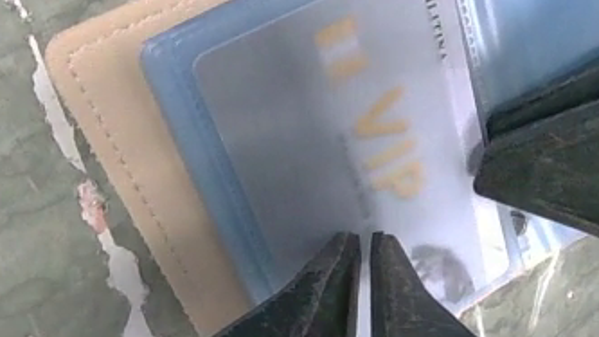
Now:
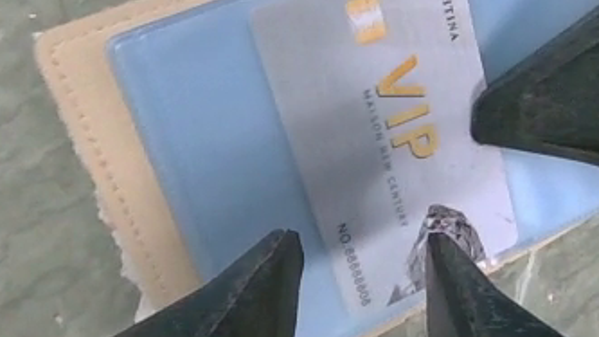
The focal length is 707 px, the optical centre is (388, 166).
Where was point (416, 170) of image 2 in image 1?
moved
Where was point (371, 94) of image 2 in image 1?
moved
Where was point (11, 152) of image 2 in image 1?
out of view
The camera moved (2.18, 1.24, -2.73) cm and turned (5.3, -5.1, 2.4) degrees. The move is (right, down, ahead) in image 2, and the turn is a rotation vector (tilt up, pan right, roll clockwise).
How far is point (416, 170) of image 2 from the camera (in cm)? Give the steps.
Match in image 1: it moved, so can't triangulate
Depth by eye ≈ 19.1 cm
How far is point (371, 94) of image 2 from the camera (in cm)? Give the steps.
Match in image 1: it moved, so can't triangulate
Depth by eye ≈ 18.3 cm
